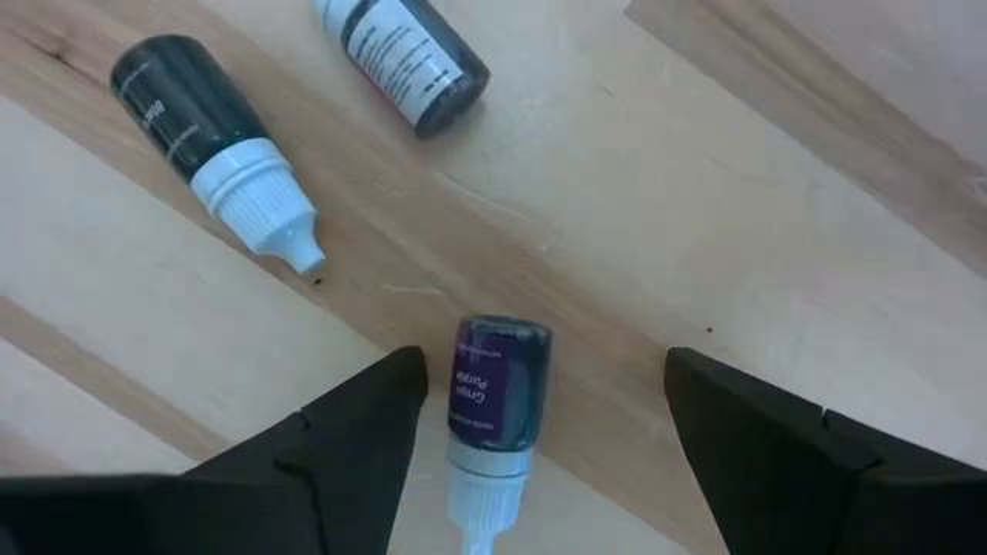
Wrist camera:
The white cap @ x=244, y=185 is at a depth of 8.9 cm.
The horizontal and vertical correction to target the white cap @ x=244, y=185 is 5.5 cm left and 4.0 cm up.
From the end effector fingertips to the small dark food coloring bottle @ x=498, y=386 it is 2.2 cm.
